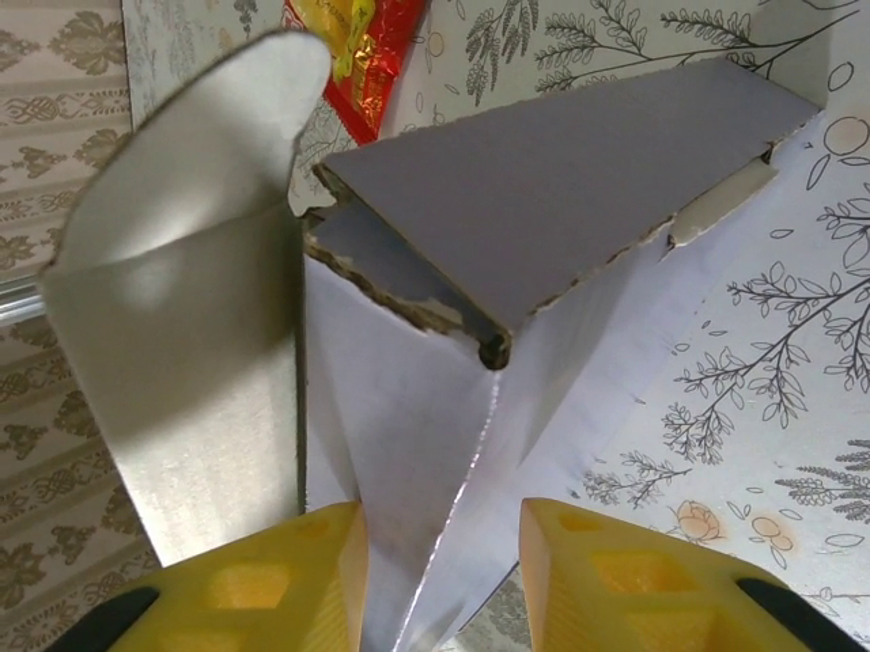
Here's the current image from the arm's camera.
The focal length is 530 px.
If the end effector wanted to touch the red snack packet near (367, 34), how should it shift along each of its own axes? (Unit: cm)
Left 2.9 cm, up 8.9 cm and forward 17.8 cm

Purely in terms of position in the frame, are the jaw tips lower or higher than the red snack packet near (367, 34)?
Lower

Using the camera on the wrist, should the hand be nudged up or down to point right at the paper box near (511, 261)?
Up

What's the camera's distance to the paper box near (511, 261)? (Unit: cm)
Approximately 6.1 cm

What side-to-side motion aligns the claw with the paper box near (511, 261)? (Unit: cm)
Right 0.7 cm

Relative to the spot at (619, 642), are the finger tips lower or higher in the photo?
Higher

